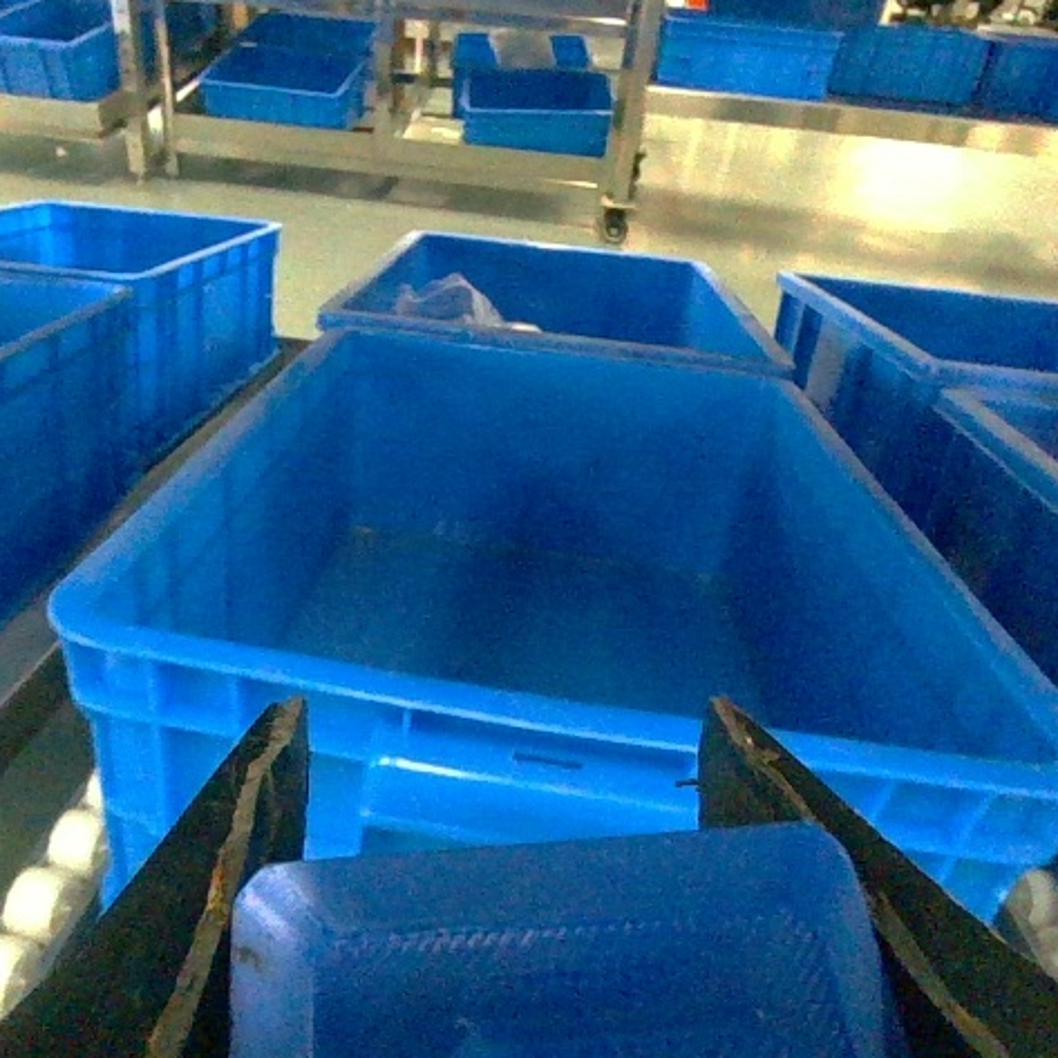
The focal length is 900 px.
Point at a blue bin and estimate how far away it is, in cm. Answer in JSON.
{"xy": [164, 591], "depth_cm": 35.2}
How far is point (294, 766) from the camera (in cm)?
8.4
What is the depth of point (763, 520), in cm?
58.8
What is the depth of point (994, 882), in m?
0.268
